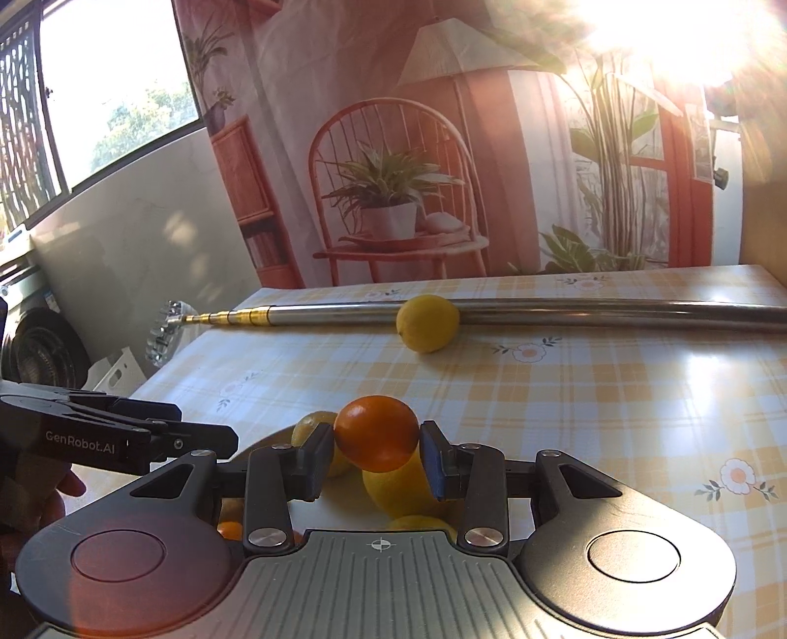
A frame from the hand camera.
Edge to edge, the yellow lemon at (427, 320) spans six centimetres.
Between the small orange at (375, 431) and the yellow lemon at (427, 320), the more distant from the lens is the yellow lemon.
